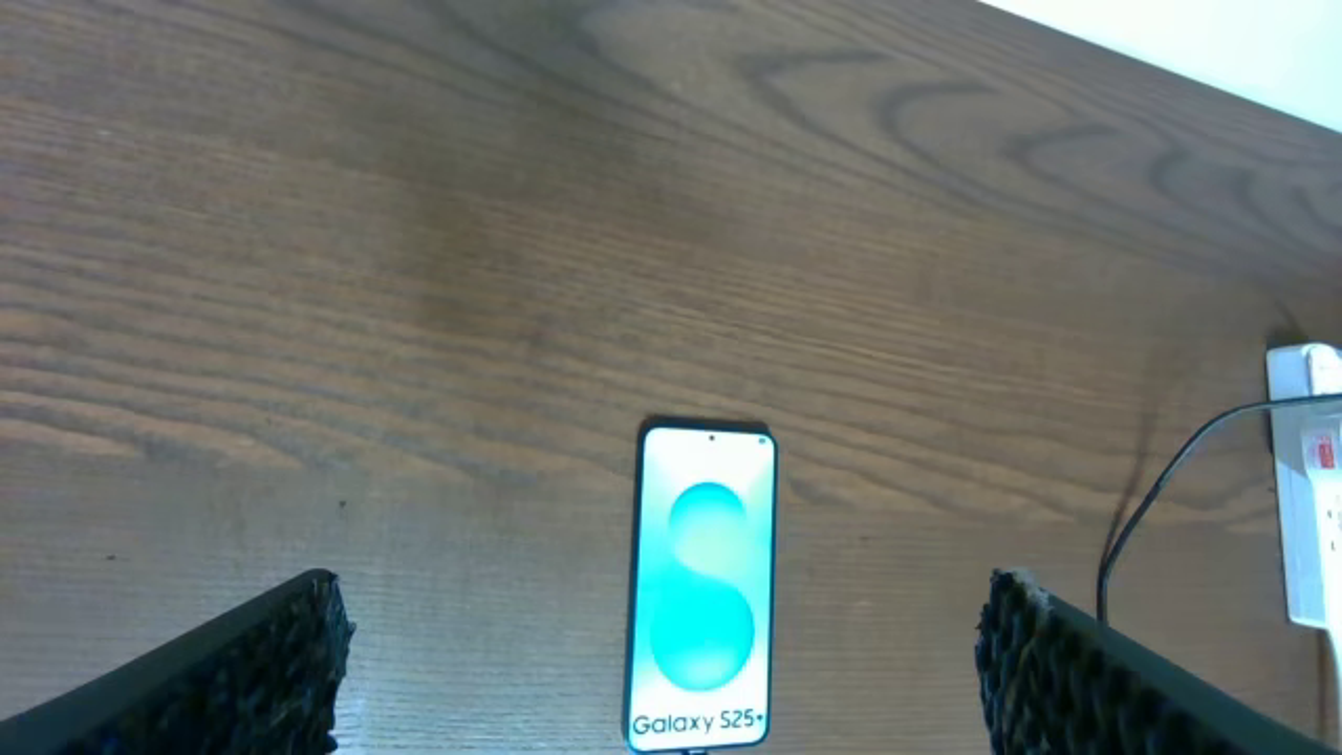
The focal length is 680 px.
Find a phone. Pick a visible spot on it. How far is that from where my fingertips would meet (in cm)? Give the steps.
Where the fingertips would meet: at (670, 619), depth ~ 9.5 cm
Phone: at (705, 489), depth ~ 34.8 cm
Ahead = object depth - fingertip depth = 34.8 - 9.5 = 25.3 cm
Right of the fingertips ~ 1.5 cm
Down from the fingertips ~ 2.3 cm
Total distance = sqrt(ahead**2 + right**2 + down**2) = sqrt(25.3**2 + 1.5**2 + 2.3**2) = 25.4 cm
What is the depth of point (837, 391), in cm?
39.0
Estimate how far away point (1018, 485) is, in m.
0.424
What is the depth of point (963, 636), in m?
0.396
